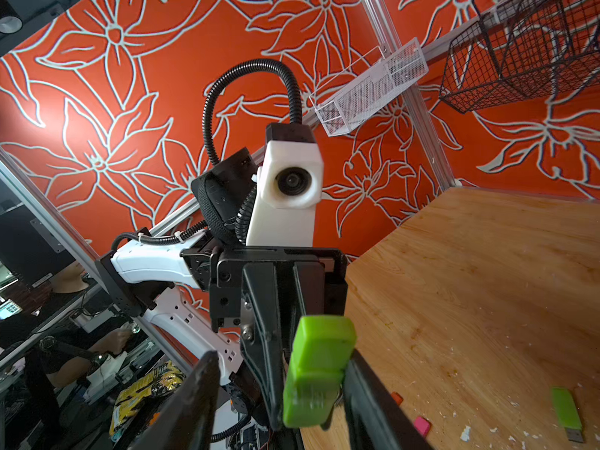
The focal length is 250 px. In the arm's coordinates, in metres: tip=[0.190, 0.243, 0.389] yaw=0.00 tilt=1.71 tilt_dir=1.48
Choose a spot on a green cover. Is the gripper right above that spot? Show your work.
Green cover: pixel (325, 339)
Going straight down, the gripper lands at: (291, 375)
Error right in the image ≈ 0.023 m
Error up in the image ≈ -0.014 m (measured parallel to the ground, though from here the point appears above the landing spot)
Image right, in the arm's axes = (cos(yaw), sin(yaw)) = (cos(0.00), sin(0.00)) = (1.000, 0.000)
Image up, in the arm's axes = (-sin(yaw), cos(yaw)) = (0.000, 1.000)
Move = error right · image right + error up · image up = 0.023 · (1.000, 0.000) + (-0.014) · (0.000, 1.000) = (0.023, -0.014) m
Goal = tip + move = (0.190, 0.243) + (0.023, -0.014) = (0.213, 0.229) m
Distance to move = √(0.023² + (-0.014)²) = 0.027 m
Lined up (within 0.02 m)? 0.027 ≥ 0.02, so no
